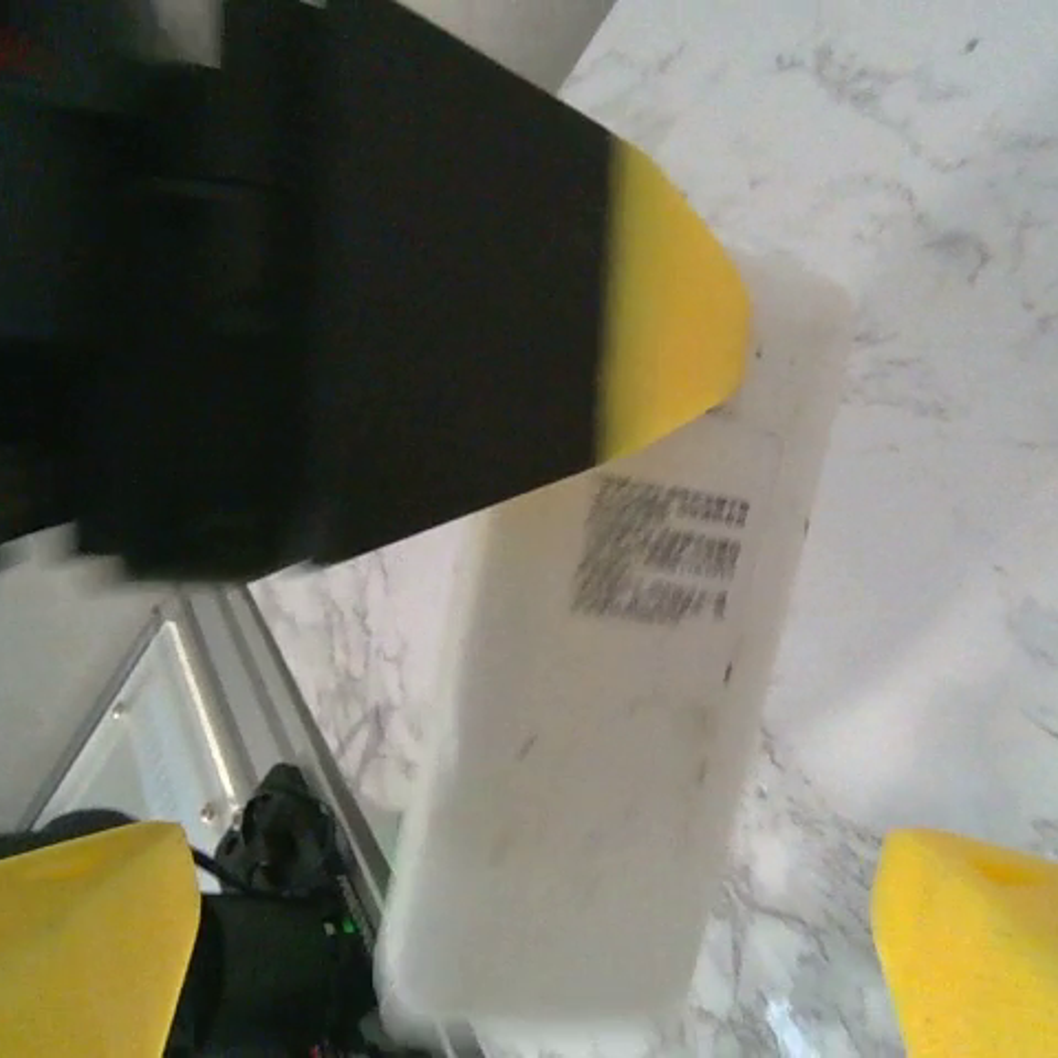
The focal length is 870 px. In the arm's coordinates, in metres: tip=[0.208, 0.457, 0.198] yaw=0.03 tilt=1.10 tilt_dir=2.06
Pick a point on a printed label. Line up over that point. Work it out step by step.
Printed label: pixel (657, 563)
Going straight down, the gripper lands at: (1015, 948)
Error right in the picture ~ 0.002 m
Error up in the picture ~ 0.047 m
Picture right, in the arm's axes = (cos(yaw), sin(yaw)) = (cos(0.03), sin(0.03)) = (1.000, 0.030)
Picture up, in the arm's axes = (-sin(yaw), cos(yaw)) = (-0.030, 1.000)
Move = error right * picture right + error up * picture up = 0.002 * (1.000, 0.030) + 0.047 * (-0.030, 1.000) = (0.001, 0.047) m
Goal = tip + move = (0.208, 0.457) + (0.001, 0.047) = (0.209, 0.504) m
Length of the move = sqrt(0.001**2 + 0.047**2) = 0.047 m
Already lined up (within 0.02 m)? 0.047 >= 0.02, so no
